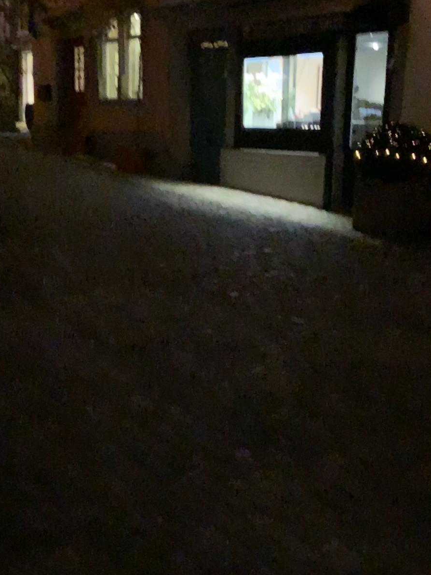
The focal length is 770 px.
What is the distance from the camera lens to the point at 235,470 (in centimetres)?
296

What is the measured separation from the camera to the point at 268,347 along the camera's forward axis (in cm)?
436

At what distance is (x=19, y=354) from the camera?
13.3 ft

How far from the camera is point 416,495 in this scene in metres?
2.84

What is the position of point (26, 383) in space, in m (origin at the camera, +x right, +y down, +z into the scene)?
(-0.90, 0.45, 3.69)

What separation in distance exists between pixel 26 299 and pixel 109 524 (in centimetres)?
267

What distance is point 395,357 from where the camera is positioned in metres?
4.24

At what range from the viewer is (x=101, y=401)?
11.6ft

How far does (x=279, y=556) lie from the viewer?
7.89 ft

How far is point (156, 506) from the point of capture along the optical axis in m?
2.66

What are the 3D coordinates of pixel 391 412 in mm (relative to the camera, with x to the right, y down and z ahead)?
(815, 577, 3570)

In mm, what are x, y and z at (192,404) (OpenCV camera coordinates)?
(-104, 537, 3555)

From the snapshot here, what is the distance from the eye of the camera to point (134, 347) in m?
4.28
